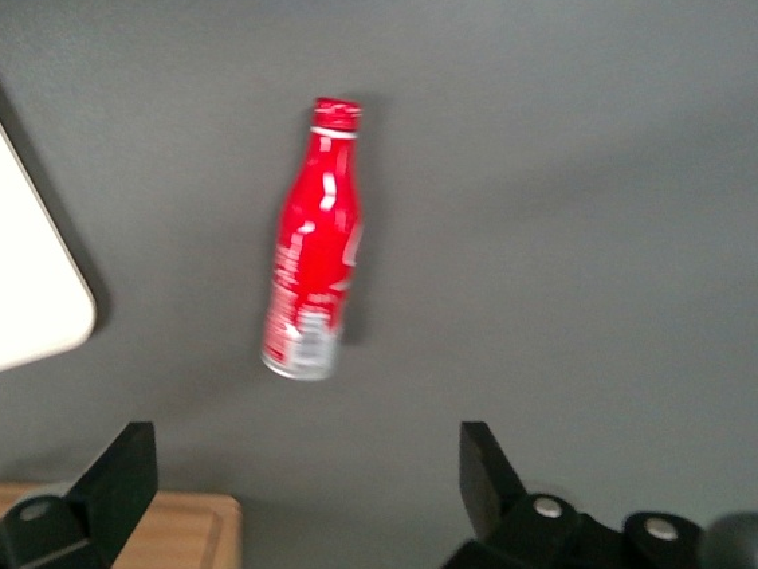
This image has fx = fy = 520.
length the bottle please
About 192 mm, I think.
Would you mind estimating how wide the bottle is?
Close to 53 mm.
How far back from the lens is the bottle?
326 mm, roughly.
